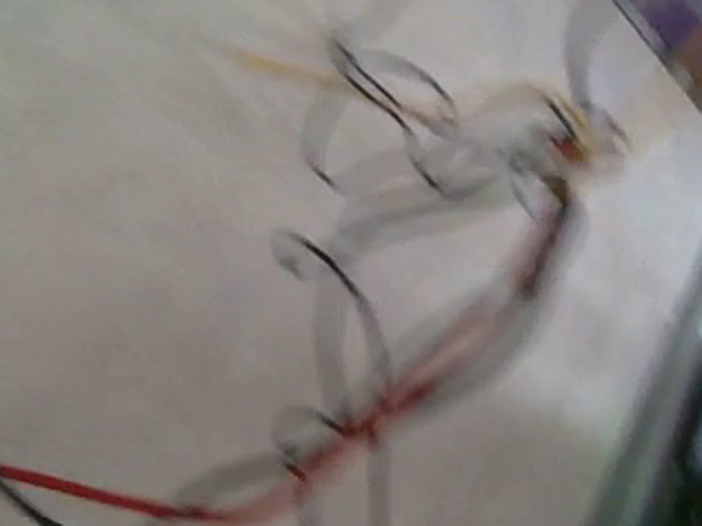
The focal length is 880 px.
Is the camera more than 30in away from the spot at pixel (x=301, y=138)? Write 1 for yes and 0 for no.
0
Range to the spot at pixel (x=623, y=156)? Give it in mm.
428mm.
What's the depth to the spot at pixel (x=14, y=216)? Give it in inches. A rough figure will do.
10in.
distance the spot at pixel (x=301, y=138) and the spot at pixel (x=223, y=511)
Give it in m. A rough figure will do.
0.13m.
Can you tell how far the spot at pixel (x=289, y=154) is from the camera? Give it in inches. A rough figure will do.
12in.
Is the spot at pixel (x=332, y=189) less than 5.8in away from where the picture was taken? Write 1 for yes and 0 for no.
0
